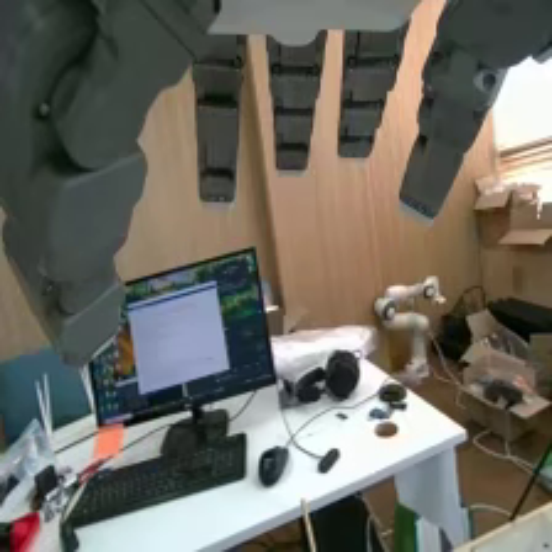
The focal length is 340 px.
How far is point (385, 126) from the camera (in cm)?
283.4
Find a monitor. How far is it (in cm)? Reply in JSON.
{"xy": [193, 336], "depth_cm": 102.2}
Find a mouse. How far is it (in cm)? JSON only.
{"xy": [272, 462], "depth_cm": 79.7}
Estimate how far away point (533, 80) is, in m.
2.77
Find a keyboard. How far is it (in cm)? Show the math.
Position in the image: (114, 494)
Edges: (77, 504), (245, 454)
Size in the image = √((245 − 77)² + (504 − 454)²) = 175 px
Physical size ≈ 43.8 cm
Depth = focal length × physical size / size in the image = 340 × 43.8 / 175 = 85.1 cm
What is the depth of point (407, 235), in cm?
294.1
